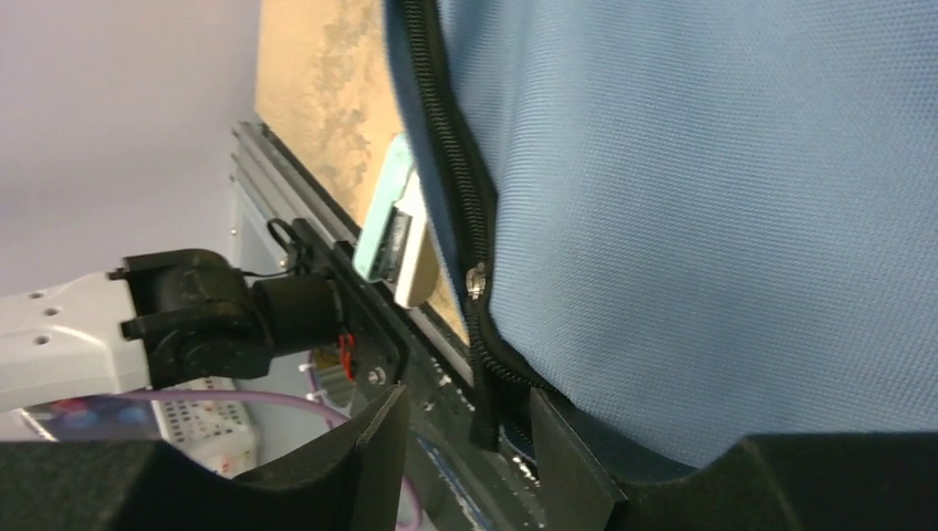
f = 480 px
distance gripper fingertips→the zipper track seen at <448, 143> (millimeters)?
79
